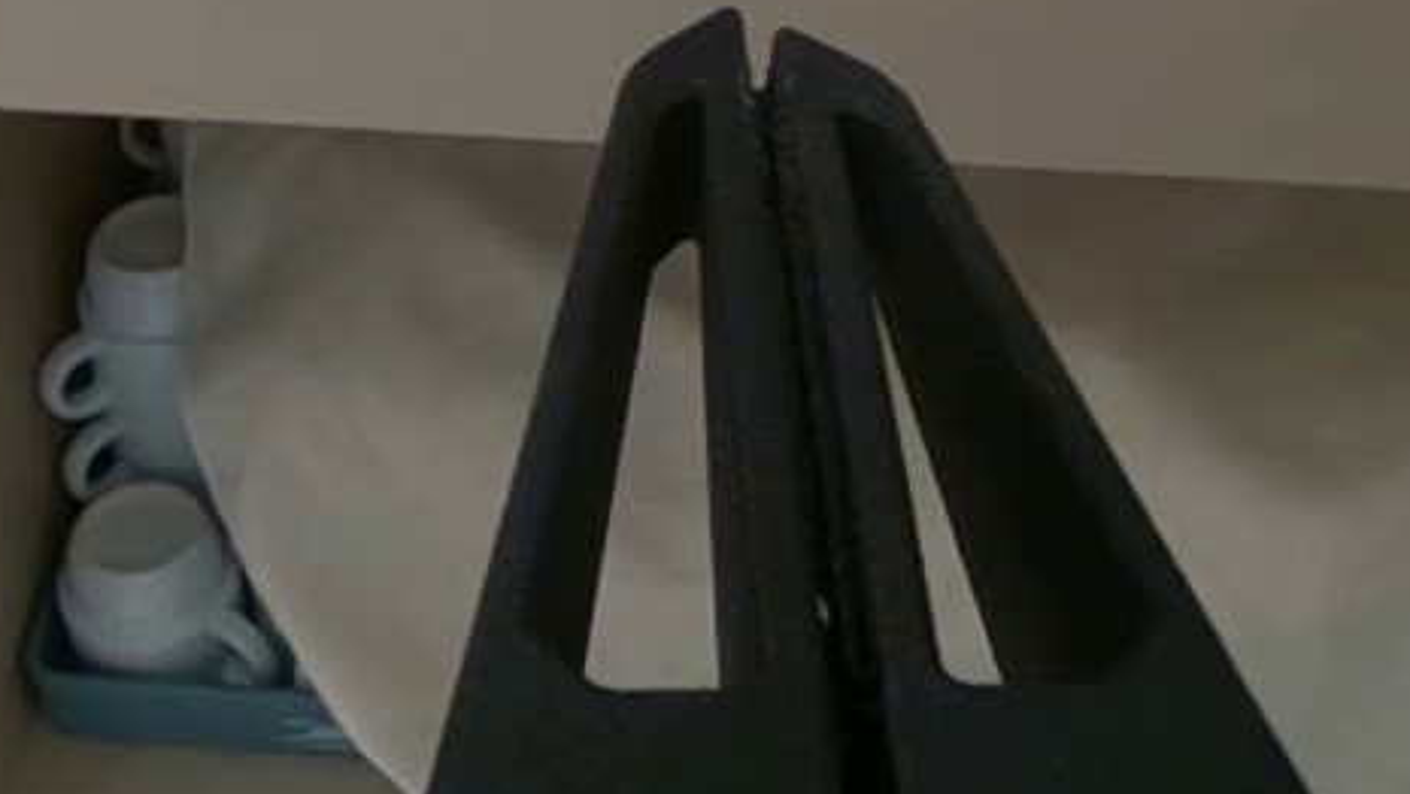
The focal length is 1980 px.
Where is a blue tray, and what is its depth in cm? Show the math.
Location: (107, 707)
Edge pixels: (22, 653), (318, 753)
Apparent size = sqrt((318 - 22)**2 + (753 - 653)**2) = 312 px
Physical size ~ 12.9 cm
Depth = focal length * physical size / apparent size = 1980 * 12.9 / 312 = 81.9 cm
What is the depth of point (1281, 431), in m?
0.693
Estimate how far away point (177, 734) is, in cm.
81.6
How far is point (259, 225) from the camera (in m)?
0.784
